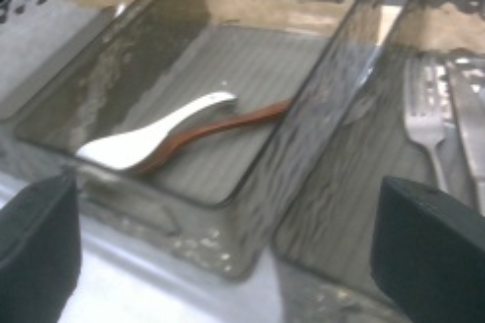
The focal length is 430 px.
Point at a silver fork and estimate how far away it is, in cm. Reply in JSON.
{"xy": [420, 95], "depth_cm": 30.6}
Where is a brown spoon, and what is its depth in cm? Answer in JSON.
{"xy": [261, 117], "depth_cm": 32.2}
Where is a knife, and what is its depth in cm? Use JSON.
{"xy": [478, 136], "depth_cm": 26.9}
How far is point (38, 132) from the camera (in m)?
0.288
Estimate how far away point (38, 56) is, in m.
0.463
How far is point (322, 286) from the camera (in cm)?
16.4
